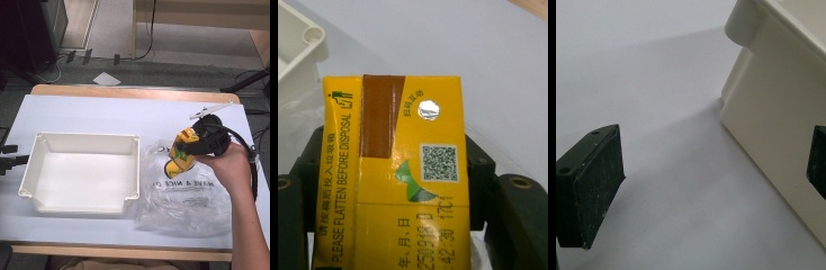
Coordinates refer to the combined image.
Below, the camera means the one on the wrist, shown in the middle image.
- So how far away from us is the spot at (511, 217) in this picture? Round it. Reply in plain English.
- It's about 7 cm away.
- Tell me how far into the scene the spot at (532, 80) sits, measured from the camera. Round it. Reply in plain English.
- About 29 cm.
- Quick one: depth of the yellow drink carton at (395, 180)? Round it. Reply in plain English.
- Approximately 7 cm.
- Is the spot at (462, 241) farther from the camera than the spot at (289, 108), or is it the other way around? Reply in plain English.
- The spot at (289, 108) is further.
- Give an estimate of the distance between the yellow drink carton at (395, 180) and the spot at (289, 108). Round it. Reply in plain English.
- Around 13 cm, point to point.
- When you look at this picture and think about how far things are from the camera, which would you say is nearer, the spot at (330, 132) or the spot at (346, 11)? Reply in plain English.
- It looks like the spot at (330, 132) is nearer.
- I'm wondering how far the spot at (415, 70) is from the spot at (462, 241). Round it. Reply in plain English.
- I'd say 24 cm.
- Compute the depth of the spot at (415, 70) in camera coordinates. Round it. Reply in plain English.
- Roughly 28 cm from the viewpoint.
